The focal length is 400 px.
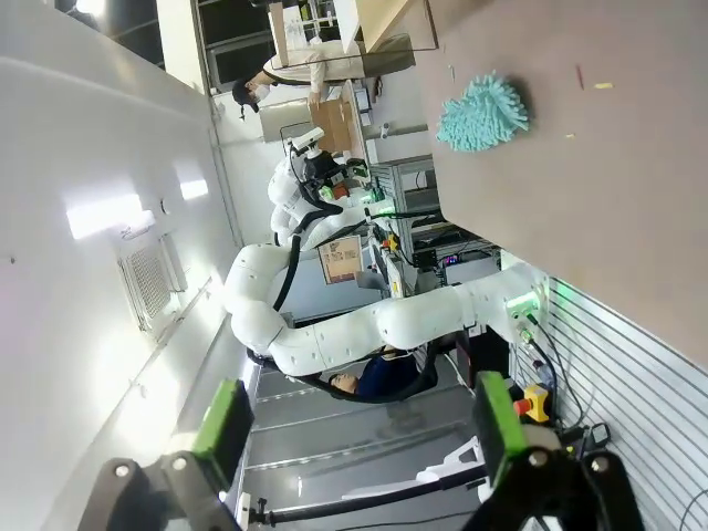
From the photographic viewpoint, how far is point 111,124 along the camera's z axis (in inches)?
101.46

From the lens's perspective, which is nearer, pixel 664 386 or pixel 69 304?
pixel 664 386

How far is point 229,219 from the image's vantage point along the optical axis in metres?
5.338

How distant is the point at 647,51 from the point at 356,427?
432.7cm

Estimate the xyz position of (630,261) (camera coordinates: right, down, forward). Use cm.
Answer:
(32.1, -1.4, 38.7)

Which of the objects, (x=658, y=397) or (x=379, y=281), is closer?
(x=658, y=397)

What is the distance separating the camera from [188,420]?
2.784 m

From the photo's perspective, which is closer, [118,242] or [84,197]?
[84,197]

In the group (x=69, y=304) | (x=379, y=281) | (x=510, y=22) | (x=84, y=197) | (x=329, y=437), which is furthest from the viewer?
(x=329, y=437)

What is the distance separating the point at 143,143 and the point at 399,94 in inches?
98.88

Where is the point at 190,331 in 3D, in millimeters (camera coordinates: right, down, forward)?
(-1432, 506, 3289)

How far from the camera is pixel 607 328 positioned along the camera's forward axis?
0.639 metres

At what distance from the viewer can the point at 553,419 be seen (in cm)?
87.8

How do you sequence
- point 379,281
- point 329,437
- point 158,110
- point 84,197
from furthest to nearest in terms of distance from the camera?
point 329,437, point 158,110, point 379,281, point 84,197

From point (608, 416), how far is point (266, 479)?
153.40 inches

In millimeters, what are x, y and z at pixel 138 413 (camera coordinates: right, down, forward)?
(-1365, 885, 2174)

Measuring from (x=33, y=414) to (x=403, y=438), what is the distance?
342.9 centimetres

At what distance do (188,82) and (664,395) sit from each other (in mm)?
5776

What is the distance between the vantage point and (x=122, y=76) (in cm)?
279.8

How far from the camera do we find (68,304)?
5.873ft

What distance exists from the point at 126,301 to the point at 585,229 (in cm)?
270.7

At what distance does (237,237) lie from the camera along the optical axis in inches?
221.48

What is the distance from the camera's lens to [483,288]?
0.912m
